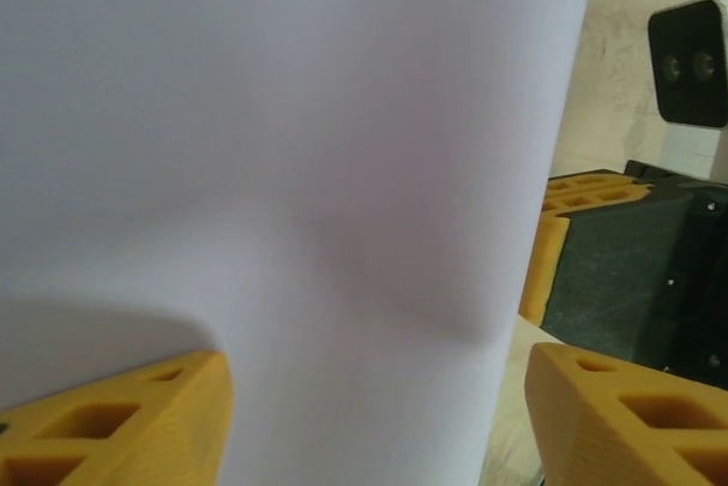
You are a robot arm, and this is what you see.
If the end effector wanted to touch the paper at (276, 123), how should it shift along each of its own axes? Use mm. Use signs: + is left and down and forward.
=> (+20, -43, +23)
